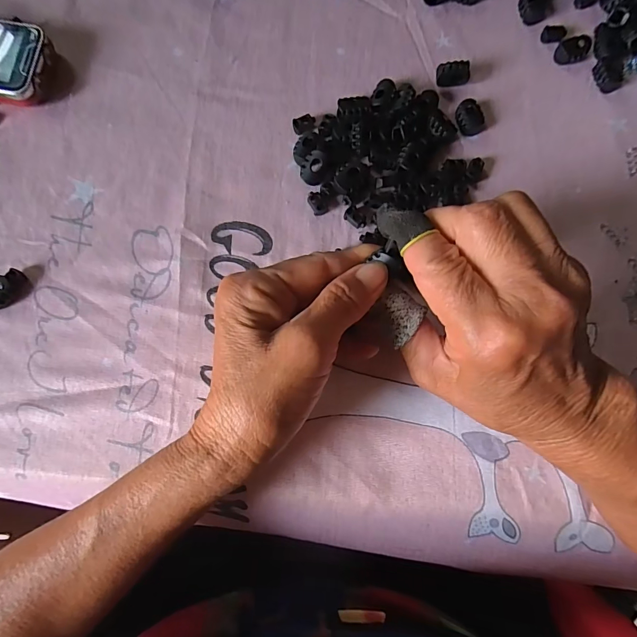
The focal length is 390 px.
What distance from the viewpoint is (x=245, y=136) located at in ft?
0.902

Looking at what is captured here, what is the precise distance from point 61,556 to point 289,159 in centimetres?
26.0

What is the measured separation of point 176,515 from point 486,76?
0.342 metres

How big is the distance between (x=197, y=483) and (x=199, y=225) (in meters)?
0.166

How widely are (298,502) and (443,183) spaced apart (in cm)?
22.4

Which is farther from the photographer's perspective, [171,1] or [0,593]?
[171,1]

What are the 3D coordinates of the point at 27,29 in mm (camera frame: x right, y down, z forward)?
(-197, -193, 267)

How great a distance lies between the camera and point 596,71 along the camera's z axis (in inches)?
11.28

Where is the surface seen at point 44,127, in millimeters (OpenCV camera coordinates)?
(-191, -132, 271)

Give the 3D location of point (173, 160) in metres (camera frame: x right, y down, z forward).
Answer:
(-0.100, -0.107, 0.269)

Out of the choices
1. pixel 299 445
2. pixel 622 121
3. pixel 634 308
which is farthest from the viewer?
pixel 622 121

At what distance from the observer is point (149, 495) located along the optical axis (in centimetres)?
16.6

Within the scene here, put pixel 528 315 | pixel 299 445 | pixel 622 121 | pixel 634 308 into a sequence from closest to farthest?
pixel 528 315, pixel 299 445, pixel 634 308, pixel 622 121

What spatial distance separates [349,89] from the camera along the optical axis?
285mm

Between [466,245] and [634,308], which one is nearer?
[466,245]

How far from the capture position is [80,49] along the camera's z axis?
0.925 ft

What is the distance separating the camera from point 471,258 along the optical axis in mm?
174

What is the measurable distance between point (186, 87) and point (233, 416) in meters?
0.244

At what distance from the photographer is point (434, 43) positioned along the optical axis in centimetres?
29.4

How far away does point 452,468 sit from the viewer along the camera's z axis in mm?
232

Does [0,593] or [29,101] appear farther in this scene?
[29,101]

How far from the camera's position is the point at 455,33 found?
11.66 inches

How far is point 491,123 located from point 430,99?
47 mm
